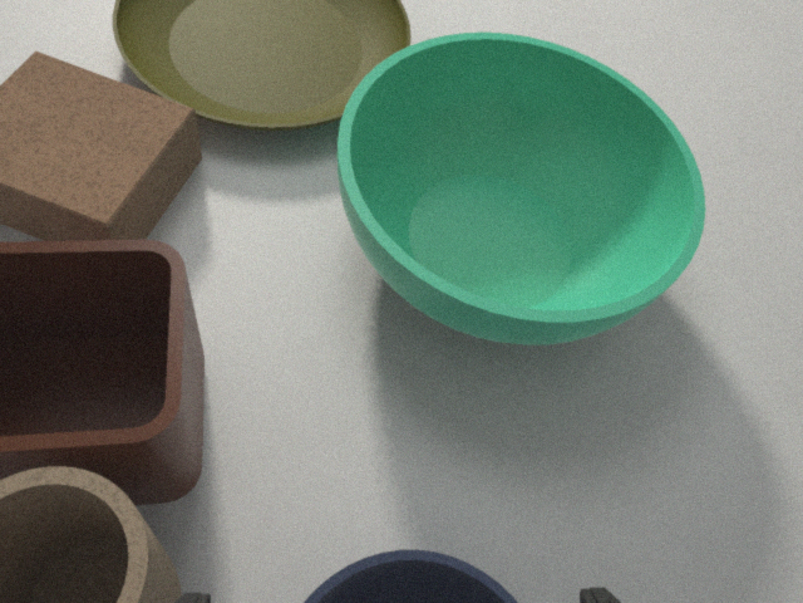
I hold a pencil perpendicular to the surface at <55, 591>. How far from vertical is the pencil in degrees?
0°
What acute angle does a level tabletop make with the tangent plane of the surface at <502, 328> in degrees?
84°
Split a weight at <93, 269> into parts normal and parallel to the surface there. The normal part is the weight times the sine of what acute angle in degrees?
0°
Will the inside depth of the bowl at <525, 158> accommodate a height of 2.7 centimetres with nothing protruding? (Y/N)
Y
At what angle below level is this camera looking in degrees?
58°
